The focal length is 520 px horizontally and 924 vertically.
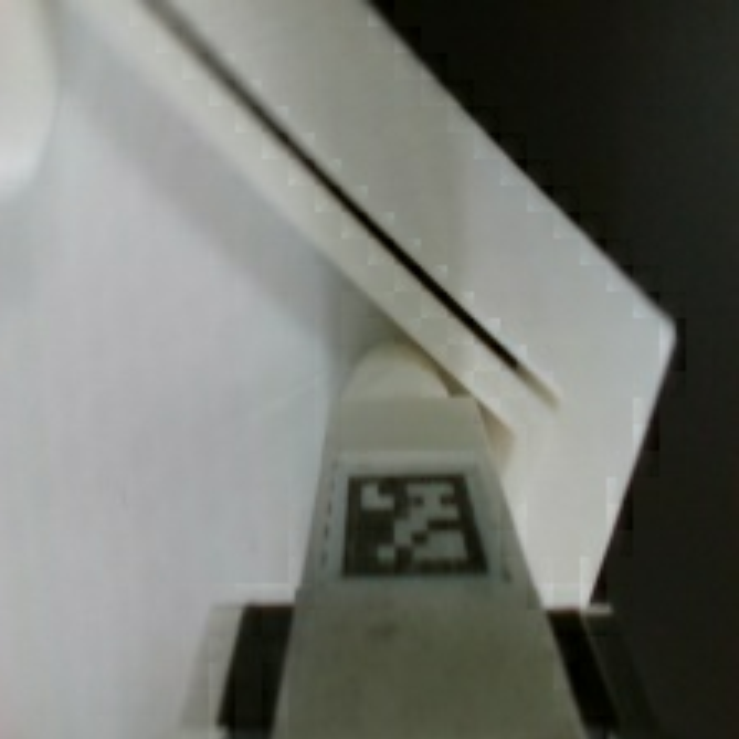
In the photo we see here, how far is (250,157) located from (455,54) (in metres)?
0.058

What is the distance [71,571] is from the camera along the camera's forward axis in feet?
0.475

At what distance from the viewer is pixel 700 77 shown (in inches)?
5.46

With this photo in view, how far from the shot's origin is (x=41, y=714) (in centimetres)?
14.9

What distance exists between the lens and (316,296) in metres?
0.139

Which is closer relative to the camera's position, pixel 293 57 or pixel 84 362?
pixel 293 57

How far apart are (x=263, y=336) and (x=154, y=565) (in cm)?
4.7

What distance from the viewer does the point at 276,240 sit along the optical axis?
0.138 meters

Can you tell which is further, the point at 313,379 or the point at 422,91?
the point at 313,379

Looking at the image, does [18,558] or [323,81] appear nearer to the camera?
[323,81]

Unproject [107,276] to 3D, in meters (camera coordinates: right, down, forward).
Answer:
(-0.068, -0.014, 0.137)

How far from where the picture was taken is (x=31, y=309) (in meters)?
0.137

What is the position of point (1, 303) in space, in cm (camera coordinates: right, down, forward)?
(-9.6, -1.0, 13.7)

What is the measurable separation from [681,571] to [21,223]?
0.620 feet

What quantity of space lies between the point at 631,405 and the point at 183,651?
0.122m

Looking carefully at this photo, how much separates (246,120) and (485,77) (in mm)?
64

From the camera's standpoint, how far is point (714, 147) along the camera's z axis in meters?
0.141

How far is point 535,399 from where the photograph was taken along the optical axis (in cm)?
11.8

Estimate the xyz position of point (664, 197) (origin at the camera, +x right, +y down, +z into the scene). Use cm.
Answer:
(8.0, -2.6, 14.2)

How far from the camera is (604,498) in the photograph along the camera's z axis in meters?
0.120

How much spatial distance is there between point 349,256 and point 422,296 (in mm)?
17
